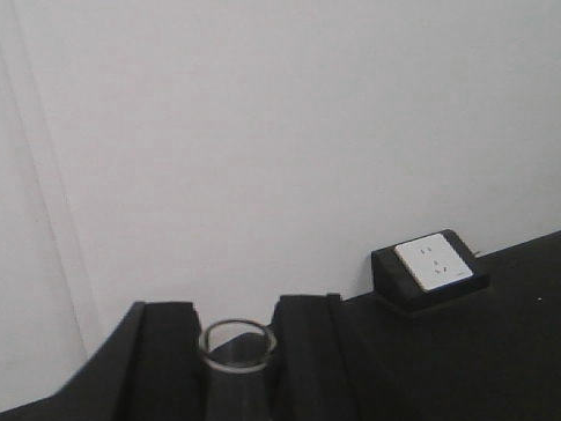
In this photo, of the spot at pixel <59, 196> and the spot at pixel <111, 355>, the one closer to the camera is the spot at pixel <111, 355>.
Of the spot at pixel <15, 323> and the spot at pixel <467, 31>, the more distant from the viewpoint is the spot at pixel <467, 31>.
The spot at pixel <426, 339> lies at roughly 78.7 cm from the camera.
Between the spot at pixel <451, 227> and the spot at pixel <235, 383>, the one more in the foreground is the spot at pixel <235, 383>.
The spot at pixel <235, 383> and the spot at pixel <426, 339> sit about 72.6 cm from each other.
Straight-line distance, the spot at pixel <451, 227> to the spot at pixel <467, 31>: 30.6 cm.
